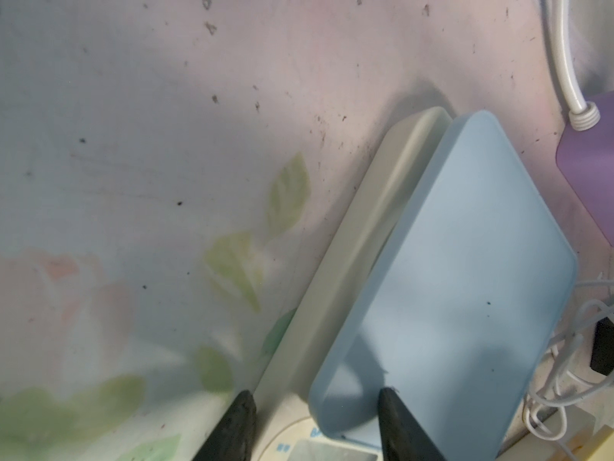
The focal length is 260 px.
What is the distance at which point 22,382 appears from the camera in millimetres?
75

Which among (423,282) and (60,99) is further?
(423,282)

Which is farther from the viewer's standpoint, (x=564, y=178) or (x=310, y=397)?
(x=564, y=178)

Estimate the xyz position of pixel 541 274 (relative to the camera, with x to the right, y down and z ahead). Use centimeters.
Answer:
(12.1, 2.1, 12.8)

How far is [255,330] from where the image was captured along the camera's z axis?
10.0 cm

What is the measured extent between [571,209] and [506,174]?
151 mm

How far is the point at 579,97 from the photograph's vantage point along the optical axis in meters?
0.161

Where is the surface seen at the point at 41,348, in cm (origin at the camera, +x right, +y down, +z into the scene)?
(-7.8, 3.2, 7.6)

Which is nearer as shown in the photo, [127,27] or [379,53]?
[127,27]

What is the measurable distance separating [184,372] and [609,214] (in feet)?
1.024

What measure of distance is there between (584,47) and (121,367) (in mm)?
306

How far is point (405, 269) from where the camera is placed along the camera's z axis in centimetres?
9.0

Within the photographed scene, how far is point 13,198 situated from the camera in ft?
0.235

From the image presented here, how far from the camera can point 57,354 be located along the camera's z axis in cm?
7.7

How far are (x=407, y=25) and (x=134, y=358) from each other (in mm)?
162

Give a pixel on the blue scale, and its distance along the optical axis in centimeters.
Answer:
(454,279), 10.2 centimeters

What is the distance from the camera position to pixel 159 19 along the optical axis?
3.19 inches

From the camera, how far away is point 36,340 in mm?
75
